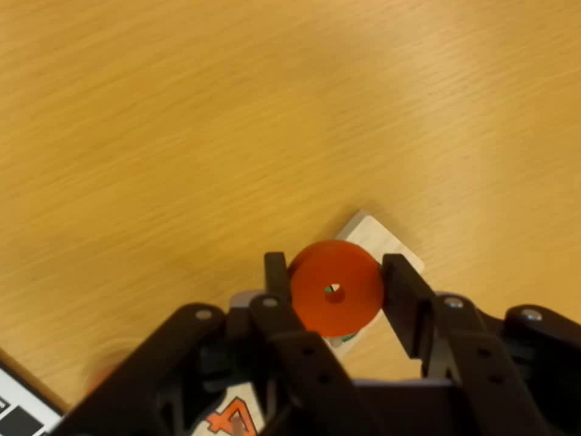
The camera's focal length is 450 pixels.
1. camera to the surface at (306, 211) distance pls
Approx. 257 mm
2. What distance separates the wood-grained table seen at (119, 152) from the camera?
Approx. 222 mm
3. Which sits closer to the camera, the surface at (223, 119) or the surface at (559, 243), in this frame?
The surface at (223, 119)
